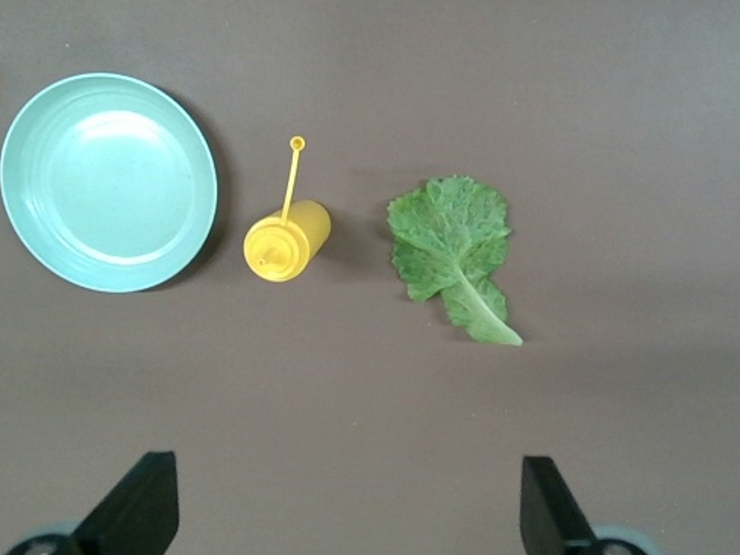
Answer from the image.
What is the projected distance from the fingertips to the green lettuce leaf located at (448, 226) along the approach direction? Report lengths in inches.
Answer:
15.1 in
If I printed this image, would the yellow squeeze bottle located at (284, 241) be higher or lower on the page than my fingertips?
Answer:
higher
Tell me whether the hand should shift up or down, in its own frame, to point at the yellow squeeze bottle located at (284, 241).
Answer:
up
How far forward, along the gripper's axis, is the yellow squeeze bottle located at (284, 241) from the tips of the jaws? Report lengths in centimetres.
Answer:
25.3 cm
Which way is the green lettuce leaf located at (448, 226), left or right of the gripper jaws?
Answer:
right
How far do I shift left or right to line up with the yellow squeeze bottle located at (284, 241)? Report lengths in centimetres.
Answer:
left by 6.3 cm
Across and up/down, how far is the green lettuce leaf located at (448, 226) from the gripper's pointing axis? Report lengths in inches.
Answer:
right by 2.5 in; up by 1.7 in
